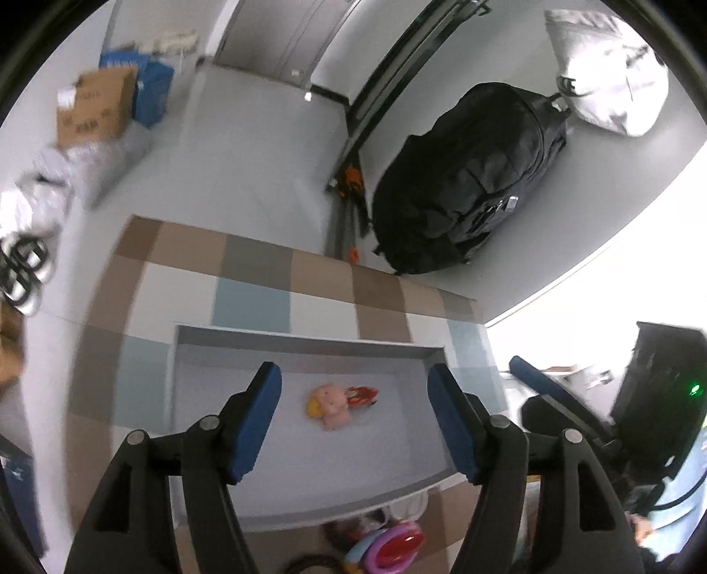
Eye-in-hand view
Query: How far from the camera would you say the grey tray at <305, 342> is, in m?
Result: Estimated at 0.148 m.
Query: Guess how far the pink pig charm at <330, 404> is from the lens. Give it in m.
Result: 0.175 m from the camera.
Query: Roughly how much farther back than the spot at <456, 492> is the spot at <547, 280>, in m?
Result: 0.167 m, approximately.
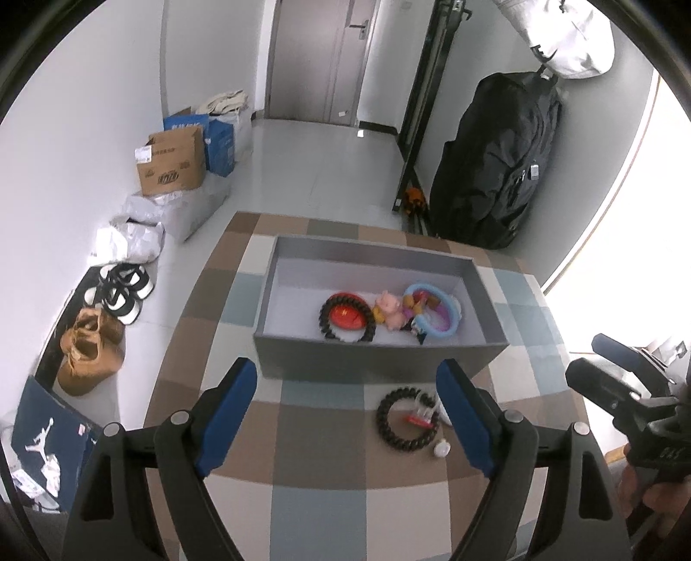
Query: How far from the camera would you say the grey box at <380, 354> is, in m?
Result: Estimated at 0.164 m.
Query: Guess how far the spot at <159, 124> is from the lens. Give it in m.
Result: 0.781 m from the camera.
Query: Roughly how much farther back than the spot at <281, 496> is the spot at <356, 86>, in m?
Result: 1.656 m, approximately.
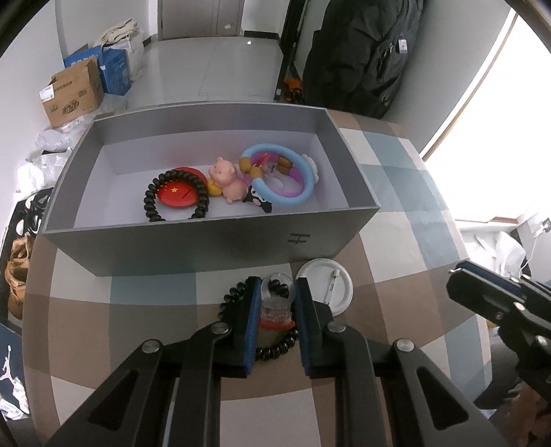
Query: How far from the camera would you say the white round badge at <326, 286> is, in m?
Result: Estimated at 0.148 m.
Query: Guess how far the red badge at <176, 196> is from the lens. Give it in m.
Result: 0.158 m from the camera.
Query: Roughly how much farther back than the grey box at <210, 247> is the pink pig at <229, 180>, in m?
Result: 0.049 m, approximately.
